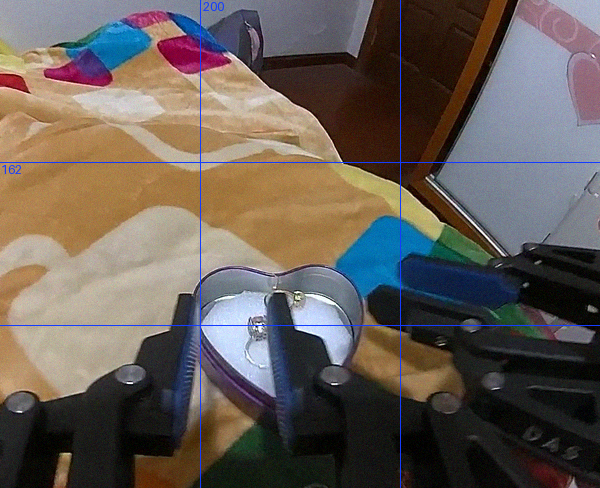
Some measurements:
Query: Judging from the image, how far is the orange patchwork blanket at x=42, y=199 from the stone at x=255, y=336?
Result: Around 7.2 inches
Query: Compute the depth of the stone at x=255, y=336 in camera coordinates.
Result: Around 8.0 inches
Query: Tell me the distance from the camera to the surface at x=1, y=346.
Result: Around 6.3 inches
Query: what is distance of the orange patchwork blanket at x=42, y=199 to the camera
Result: Around 8.6 inches
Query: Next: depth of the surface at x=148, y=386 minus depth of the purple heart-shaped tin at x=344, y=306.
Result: Around -5.8 inches
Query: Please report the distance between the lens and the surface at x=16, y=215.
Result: Around 8.1 inches
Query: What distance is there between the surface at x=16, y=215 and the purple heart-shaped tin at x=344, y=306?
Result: Around 9.3 inches
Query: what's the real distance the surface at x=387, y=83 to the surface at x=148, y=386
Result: Around 85.5 inches
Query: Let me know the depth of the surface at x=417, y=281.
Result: Around 6.6 inches
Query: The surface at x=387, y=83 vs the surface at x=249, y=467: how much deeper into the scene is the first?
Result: Around 70.0 inches
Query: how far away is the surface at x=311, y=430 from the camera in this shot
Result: Around 2.7 inches
